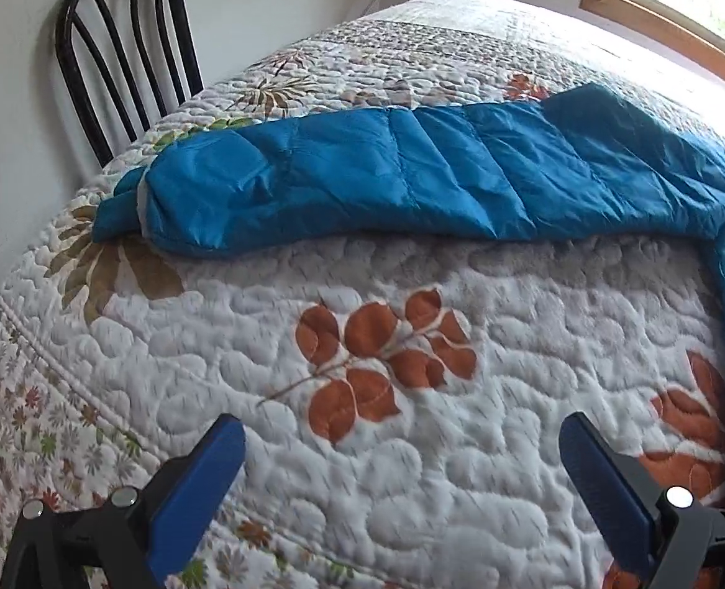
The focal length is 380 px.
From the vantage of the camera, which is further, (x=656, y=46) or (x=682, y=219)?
(x=656, y=46)

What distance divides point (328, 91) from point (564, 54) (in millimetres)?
447

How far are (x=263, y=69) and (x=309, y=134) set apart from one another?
0.728 feet

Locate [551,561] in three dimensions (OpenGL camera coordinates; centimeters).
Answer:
(6.7, -9.7, -10.1)

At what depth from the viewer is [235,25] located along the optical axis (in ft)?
2.975

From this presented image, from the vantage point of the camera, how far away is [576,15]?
47.57 inches

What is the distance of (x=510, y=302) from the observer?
17.8 centimetres

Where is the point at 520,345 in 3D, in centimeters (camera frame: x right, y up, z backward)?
(7.1, -2.3, -16.2)

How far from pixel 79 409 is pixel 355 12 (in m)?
1.865

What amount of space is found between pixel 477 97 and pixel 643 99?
1.045 ft

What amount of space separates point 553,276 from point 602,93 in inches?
7.42

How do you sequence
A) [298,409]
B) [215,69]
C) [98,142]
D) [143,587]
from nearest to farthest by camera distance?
[143,587], [298,409], [98,142], [215,69]

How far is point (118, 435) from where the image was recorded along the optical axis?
0.139m

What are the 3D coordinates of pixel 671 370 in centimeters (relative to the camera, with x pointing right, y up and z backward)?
(15.5, -3.7, -14.4)

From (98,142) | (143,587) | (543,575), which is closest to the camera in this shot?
(143,587)

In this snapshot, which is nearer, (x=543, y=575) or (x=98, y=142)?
(x=543, y=575)

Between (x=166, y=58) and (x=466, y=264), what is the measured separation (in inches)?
36.79

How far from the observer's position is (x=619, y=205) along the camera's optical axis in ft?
0.610

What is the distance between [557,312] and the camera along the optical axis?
0.174 m

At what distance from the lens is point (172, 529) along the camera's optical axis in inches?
2.60

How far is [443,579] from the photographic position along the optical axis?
10.4 cm

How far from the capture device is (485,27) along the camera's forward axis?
0.549 meters

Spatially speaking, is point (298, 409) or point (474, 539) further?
point (298, 409)
